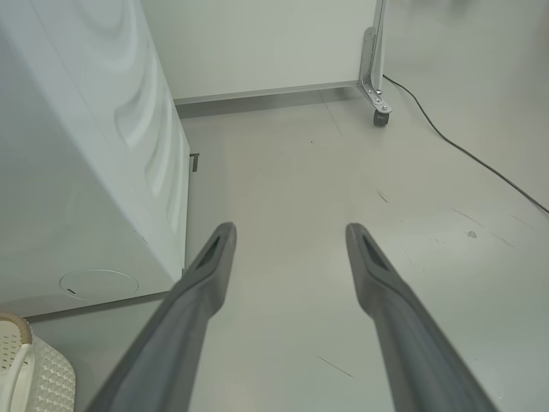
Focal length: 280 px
**Question:** Which of the two, point column 379, row 158 or point column 334, row 321, is further from the camera?
**Answer:** Point column 379, row 158.

**Question:** Depth of point column 326, row 26 from the viewer? Report lengths in centimeters. Round it.
**Answer:** About 79cm.

**Question:** Give the depth of point column 287, row 178 relative to the camera. Report lengths in centimeters. Round it.
**Answer:** About 72cm.

**Question:** Give the depth of point column 331, row 381 relative to the camera. Report lengths in centimeters. Round it.
**Answer:** About 39cm.

